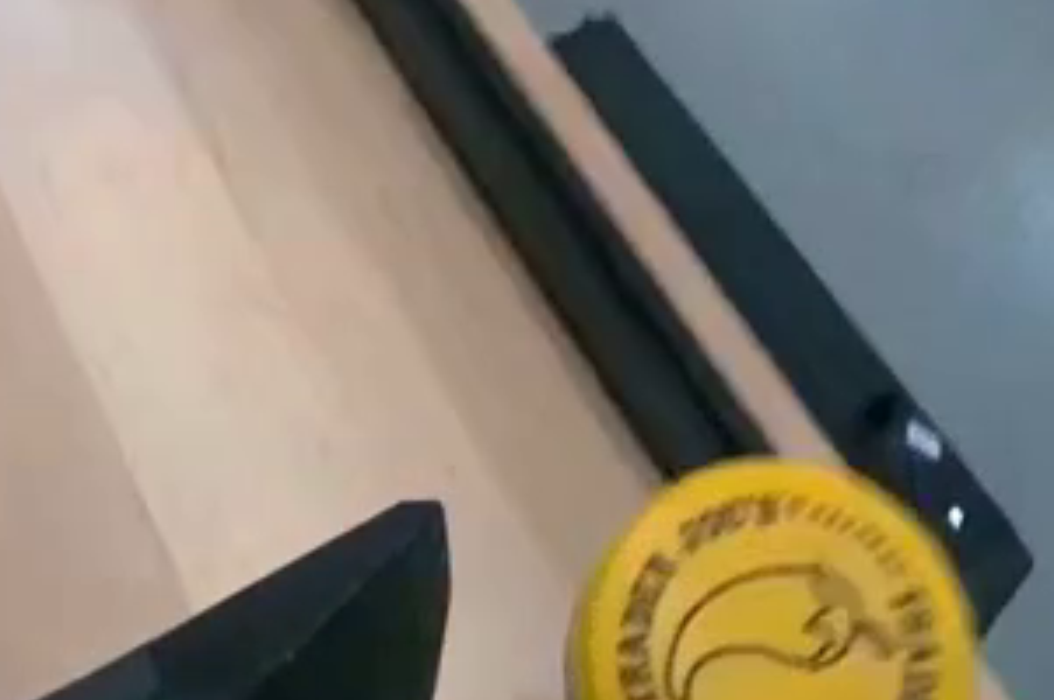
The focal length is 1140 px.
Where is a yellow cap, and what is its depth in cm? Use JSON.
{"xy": [775, 617], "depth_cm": 13.7}
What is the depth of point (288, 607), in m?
0.081
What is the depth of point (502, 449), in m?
0.258
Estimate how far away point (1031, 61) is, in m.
1.451
